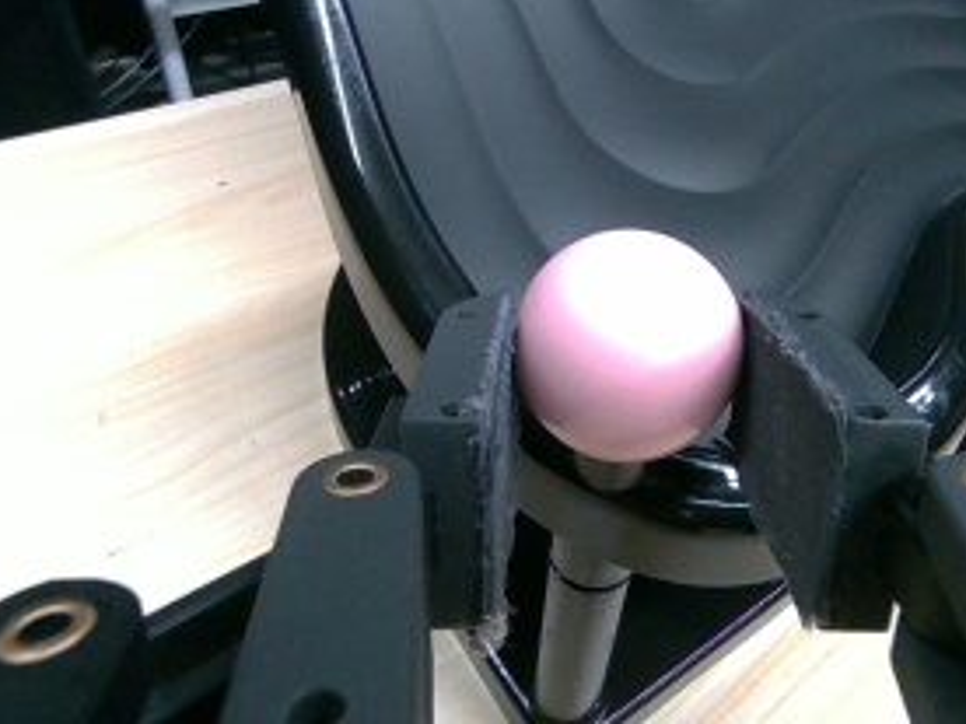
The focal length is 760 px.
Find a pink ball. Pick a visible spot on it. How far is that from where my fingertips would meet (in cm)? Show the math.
Where the fingertips would meet: pixel (625, 355), depth ≈ 11.4 cm
Pink ball: pixel (628, 344), depth ≈ 8.3 cm
Forward = object depth − fingertip depth = 8.3 − 11.4 = -3.1 cm
Right of the fingertips ≈ -0.2 cm
Down from the fingertips ≈ -0.3 cm
Total distance = √(forward² + right² + down²) = √((-3.1)² + (-0.2)² + (-0.3)²) = 3.1 cm
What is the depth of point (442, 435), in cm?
7.0
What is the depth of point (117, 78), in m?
1.678
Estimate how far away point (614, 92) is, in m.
0.164
